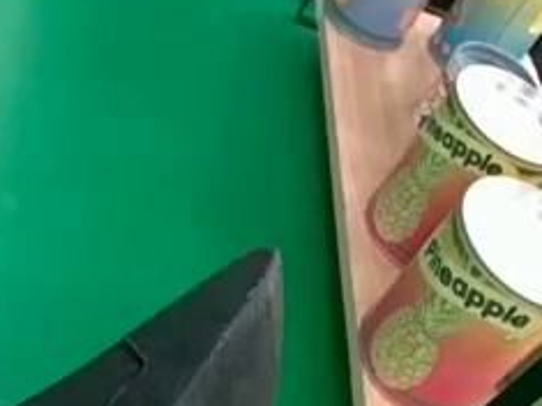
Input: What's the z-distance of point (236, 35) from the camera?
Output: 552 mm
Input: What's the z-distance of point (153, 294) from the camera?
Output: 384 mm
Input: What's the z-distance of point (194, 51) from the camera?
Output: 523 mm
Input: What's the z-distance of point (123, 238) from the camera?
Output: 401 mm
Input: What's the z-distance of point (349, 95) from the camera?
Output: 471 mm
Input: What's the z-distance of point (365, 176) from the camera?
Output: 424 mm
